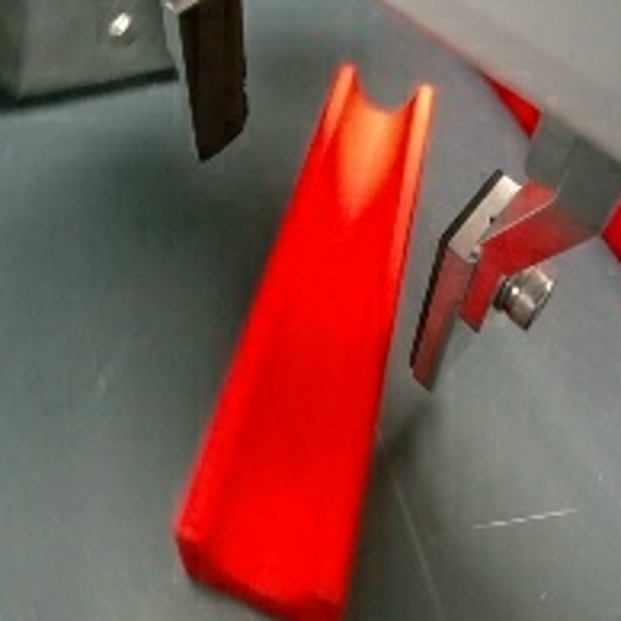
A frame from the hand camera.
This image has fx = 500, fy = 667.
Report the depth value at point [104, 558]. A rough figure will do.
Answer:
approx. 12cm
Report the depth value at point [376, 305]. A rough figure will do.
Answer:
approx. 14cm
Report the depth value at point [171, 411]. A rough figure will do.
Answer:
approx. 15cm
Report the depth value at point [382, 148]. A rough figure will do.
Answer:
approx. 19cm
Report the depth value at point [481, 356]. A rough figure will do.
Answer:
approx. 16cm
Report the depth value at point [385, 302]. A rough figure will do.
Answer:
approx. 14cm
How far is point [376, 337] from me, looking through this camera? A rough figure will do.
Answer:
approx. 13cm
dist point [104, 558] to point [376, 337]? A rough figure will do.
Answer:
approx. 8cm
